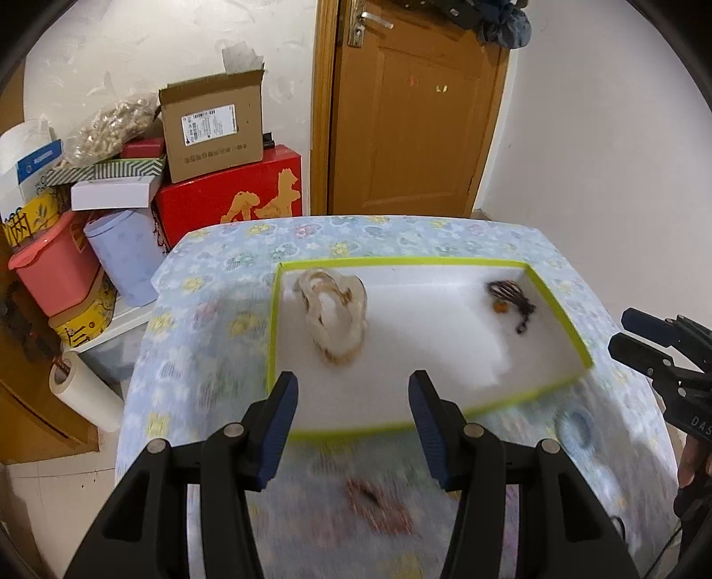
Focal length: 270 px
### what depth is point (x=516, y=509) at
That's 5.0 inches.

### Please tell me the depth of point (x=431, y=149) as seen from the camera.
37.5 inches, roughly.

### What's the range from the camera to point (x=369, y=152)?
I'd say 33.5 inches.

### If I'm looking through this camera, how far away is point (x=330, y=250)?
About 12.2 inches.

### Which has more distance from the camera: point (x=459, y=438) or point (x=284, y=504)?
Point (x=284, y=504) is the farther one.

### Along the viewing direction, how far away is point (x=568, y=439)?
The camera is 6.3 inches from point (x=568, y=439).

